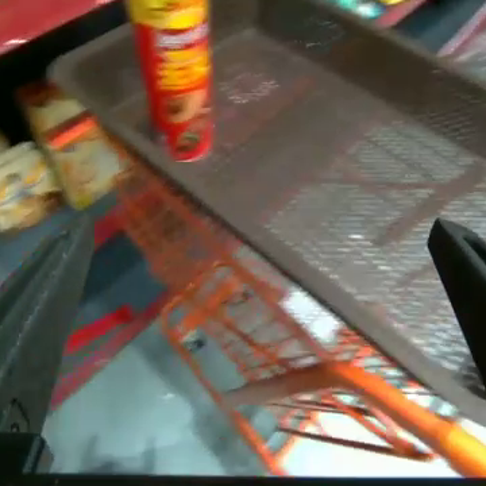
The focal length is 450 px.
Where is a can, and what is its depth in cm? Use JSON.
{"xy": [170, 20], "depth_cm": 37.7}
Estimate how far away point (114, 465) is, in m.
0.990
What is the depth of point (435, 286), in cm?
43.2
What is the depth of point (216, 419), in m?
1.046
